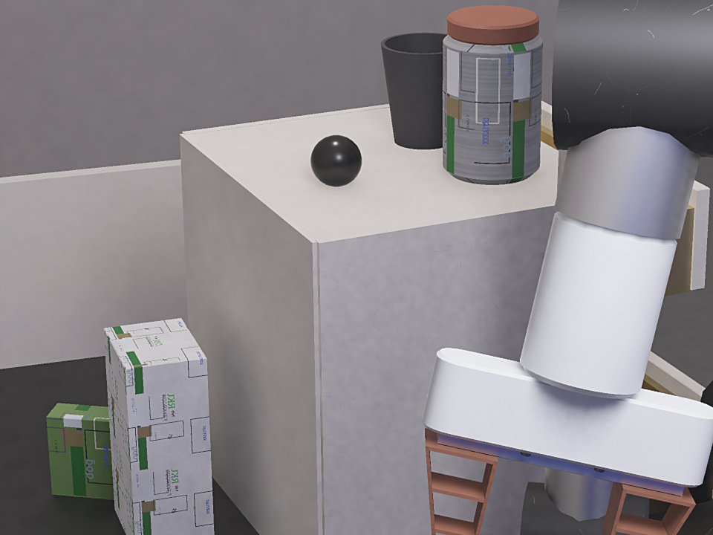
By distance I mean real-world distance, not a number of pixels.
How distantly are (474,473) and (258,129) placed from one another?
355mm

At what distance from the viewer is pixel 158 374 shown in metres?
1.542

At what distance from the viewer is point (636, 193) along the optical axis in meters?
0.850

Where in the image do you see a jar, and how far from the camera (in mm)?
[492,94], 1492 mm

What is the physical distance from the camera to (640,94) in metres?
0.836

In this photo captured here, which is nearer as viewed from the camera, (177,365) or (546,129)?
(177,365)

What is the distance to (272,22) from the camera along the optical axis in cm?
428.7

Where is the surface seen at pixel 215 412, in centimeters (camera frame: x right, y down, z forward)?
(-12.1, 12.3, 168.7)

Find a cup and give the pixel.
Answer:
[415, 88]

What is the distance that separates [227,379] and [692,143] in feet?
2.764

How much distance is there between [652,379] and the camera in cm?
171.4

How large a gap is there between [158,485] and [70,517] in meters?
0.122

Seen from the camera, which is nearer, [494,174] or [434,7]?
[494,174]

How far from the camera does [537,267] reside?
58.58 inches

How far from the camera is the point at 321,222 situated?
4.751 feet

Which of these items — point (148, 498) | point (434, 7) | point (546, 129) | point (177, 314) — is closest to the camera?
point (148, 498)

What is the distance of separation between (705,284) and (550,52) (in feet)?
3.537

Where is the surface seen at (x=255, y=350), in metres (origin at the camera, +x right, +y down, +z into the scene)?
(-0.080, 0.065, 1.563)

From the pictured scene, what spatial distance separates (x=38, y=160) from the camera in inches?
160.43
